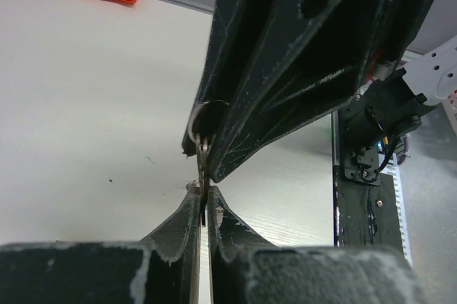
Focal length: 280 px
Q1. How far the fingers are from the thin metal key at (203, 171)?
A. 44 mm
B. 12 mm
C. 83 mm
D. 23 mm
A1. D. 23 mm

